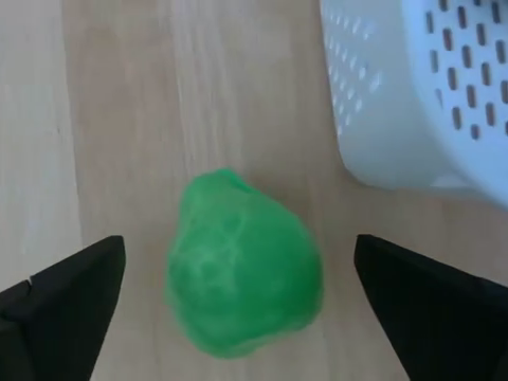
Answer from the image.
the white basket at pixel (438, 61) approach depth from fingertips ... 1.5 in
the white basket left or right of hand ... right
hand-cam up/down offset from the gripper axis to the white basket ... 2.3 in up
